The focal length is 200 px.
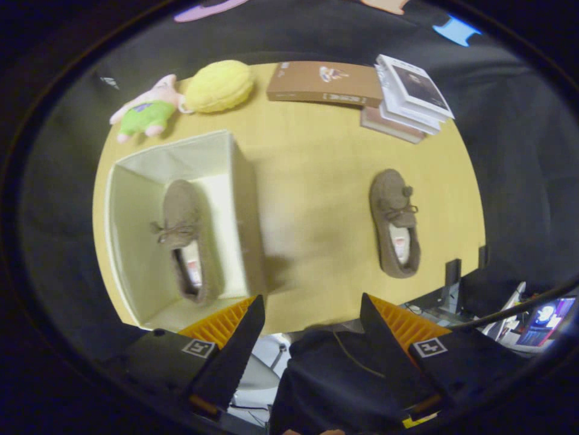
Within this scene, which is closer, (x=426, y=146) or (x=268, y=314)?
(x=268, y=314)

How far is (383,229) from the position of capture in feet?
1.057

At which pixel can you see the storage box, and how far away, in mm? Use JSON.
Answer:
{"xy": [181, 229], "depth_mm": 284}

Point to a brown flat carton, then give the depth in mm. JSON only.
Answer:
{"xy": [322, 83], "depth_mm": 343}

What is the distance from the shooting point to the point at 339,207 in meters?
0.372

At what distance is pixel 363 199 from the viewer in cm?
37.6

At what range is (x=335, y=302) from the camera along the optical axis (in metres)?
0.344

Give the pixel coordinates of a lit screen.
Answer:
(546,315)

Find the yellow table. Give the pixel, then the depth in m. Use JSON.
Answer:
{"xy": [313, 200], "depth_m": 0.371}

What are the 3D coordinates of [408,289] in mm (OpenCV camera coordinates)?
(258, 184, 352)

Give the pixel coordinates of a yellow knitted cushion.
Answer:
[219, 86]

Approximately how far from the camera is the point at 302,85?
347 mm

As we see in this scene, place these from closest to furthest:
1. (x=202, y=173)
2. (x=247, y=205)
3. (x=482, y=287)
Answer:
(x=247, y=205) < (x=202, y=173) < (x=482, y=287)

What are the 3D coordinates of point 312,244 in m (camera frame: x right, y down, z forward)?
(0.042, 0.057, 0.362)

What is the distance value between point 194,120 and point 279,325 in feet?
1.800

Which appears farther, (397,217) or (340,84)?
(340,84)

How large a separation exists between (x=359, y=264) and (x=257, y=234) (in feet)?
0.669

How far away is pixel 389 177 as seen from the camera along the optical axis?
326 mm

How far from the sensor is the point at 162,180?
318 millimetres

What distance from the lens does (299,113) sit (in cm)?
39.1

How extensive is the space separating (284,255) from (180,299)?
0.786 feet

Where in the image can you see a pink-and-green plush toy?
(146,112)

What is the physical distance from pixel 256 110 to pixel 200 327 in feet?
1.502
